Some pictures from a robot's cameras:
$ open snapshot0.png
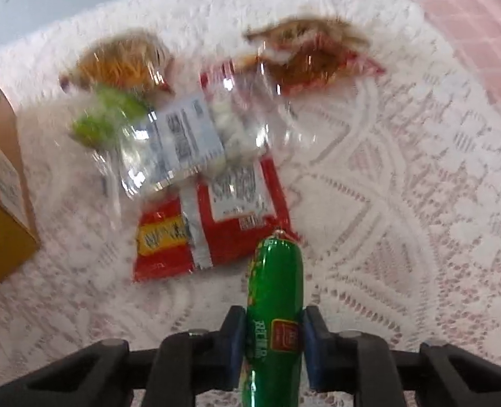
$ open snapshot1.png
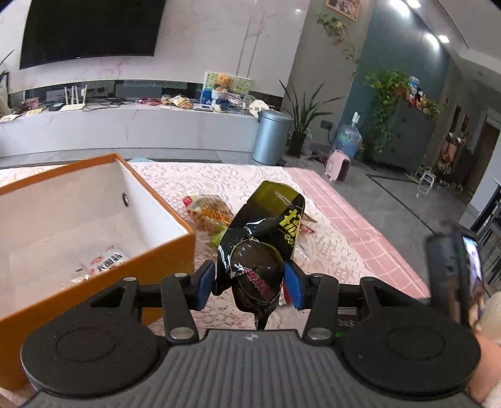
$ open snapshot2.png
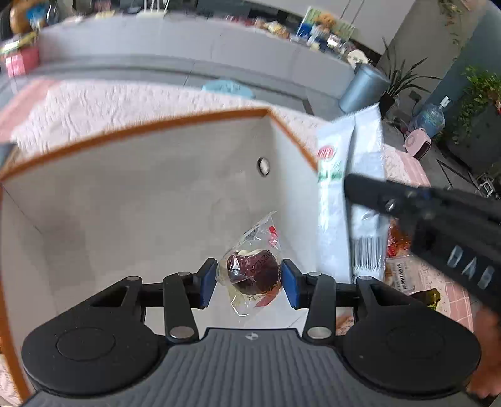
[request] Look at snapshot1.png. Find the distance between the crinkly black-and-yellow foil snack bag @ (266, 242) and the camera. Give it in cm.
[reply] 14.8 cm
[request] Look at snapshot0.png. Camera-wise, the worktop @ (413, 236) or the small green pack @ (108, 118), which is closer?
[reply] the worktop
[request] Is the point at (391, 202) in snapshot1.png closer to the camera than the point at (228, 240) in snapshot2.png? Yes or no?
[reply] no
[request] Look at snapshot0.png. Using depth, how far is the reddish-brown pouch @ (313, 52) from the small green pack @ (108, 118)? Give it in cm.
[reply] 16.1 cm
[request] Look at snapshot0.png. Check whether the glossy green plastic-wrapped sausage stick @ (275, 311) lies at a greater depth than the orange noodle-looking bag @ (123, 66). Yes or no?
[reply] no
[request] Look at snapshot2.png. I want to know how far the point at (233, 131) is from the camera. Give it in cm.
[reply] 25.0 cm
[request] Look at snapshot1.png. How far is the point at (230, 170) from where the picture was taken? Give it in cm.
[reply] 62.2 cm
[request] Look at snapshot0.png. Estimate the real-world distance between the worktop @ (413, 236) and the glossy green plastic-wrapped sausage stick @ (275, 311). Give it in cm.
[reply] 11.0 cm
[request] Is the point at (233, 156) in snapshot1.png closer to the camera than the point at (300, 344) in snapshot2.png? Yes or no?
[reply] no
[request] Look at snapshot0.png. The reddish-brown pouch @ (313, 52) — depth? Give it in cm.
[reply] 29.0 cm
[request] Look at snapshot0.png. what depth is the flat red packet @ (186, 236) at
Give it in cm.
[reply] 20.6 cm
